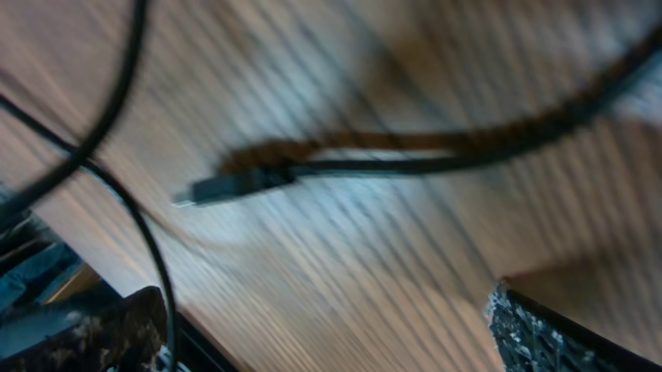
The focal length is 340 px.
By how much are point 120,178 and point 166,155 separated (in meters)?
0.041

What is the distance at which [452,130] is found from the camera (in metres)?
0.077

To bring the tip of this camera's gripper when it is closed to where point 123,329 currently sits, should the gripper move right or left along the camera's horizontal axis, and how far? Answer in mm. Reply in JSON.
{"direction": "left", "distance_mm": 46}

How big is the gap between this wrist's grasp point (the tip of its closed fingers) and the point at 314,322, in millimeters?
61

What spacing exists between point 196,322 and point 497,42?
0.716 feet

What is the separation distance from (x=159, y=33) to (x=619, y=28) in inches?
4.25

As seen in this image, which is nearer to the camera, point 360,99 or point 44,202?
point 360,99

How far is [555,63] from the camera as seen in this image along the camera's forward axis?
0.063 meters

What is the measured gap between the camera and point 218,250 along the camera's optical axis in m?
0.149

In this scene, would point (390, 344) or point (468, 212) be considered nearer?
point (468, 212)

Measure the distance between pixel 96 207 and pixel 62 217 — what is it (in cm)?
5.1

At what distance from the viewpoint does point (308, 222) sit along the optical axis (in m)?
0.115

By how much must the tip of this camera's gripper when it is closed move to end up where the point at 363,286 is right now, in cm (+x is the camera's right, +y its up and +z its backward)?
(1.2, -0.2, -2.6)

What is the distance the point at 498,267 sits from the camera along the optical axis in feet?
0.304

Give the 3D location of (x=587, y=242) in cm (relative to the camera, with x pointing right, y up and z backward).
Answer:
(6.0, -1.3, -7.8)

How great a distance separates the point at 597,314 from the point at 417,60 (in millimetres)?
81

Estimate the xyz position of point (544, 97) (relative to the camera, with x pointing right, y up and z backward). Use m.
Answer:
(0.042, 0.018, -0.066)

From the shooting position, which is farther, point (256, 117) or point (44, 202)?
point (44, 202)

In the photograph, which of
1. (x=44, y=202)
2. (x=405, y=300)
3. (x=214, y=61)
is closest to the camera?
(x=214, y=61)

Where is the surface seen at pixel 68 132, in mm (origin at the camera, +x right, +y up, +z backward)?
(-117, 24, -147)

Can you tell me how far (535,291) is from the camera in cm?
9.2

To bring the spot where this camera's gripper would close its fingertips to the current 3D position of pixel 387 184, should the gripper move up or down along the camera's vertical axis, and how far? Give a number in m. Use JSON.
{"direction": "up", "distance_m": 0.034}

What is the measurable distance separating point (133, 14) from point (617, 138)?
12.2 cm

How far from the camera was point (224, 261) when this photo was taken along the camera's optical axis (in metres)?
0.153

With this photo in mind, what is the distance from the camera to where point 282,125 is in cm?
9.7

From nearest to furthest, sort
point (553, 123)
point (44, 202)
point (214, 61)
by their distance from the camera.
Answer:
point (553, 123), point (214, 61), point (44, 202)

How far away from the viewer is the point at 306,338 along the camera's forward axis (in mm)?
161
